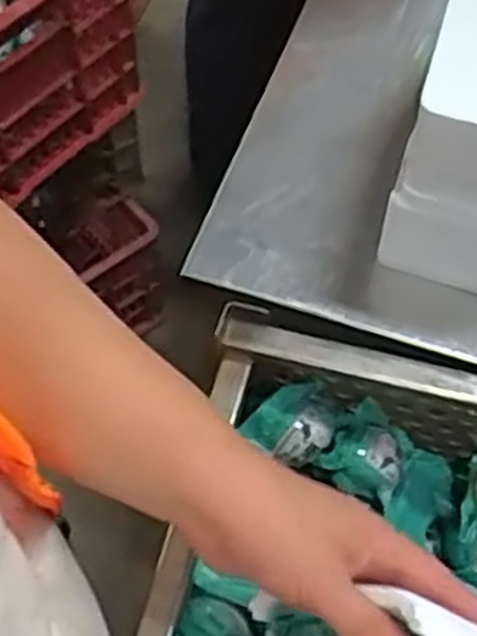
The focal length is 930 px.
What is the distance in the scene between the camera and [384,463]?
24.66 inches

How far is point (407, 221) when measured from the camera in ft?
2.12

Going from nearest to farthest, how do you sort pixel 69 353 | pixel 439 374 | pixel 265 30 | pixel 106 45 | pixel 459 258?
pixel 69 353 → pixel 439 374 → pixel 459 258 → pixel 106 45 → pixel 265 30

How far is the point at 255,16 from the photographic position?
125.8 centimetres

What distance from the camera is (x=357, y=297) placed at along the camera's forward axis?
27.04 inches

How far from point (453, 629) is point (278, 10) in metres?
0.95

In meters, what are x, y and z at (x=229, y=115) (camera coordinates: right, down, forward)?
(-0.014, -0.327, 1.484)

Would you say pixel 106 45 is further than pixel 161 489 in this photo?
Yes

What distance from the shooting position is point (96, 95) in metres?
1.09

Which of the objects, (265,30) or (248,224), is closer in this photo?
(248,224)

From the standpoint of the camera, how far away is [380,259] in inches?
27.15

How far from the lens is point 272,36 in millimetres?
1272

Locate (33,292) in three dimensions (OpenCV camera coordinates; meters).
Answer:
(-0.090, -0.012, 0.421)

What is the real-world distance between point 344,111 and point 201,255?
19.1 centimetres

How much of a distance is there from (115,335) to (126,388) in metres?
0.03

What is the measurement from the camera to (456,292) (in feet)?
2.24

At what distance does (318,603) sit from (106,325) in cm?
16.4

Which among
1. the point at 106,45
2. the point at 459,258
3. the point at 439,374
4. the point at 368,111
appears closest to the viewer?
the point at 439,374

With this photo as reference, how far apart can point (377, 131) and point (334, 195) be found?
0.08m

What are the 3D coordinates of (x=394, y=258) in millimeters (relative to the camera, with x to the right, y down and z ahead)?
(116, -44, 682)

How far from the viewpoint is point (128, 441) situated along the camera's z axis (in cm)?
43.7

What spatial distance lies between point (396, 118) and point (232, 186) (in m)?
0.16

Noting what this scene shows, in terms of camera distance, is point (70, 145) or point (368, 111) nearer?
point (368, 111)
